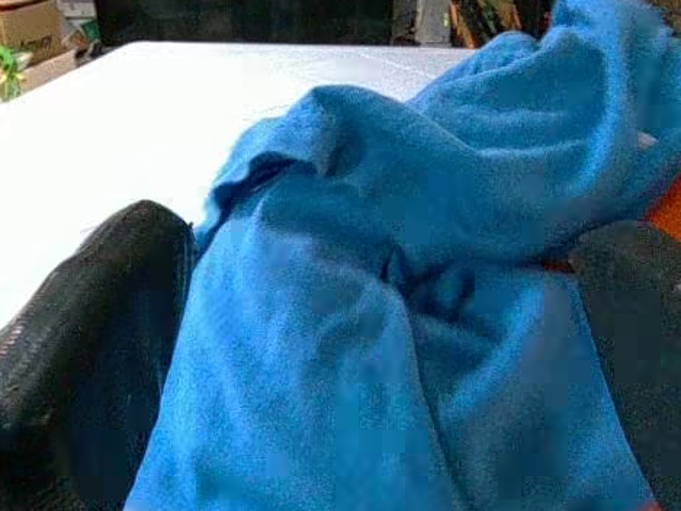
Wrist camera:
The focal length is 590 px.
camera to the spot at pixel (333, 195) distance pls 173 mm
What depth does the camera see the spot at pixel (259, 151) at? 172 mm
Depth estimate for the spot at pixel (42, 141), please. 444 mm
How much distance separates the camera from the spot at pixel (296, 156)? 167 mm
Report the point-to-point distance between the spot at pixel (577, 273) and the spot at pixel (228, 497). 103 mm
Is the spot at pixel (577, 273) out past 170 mm from the camera? True or false? False
Who is nearer to the camera, the spot at pixel (228, 497) or the spot at pixel (222, 112)? The spot at pixel (228, 497)
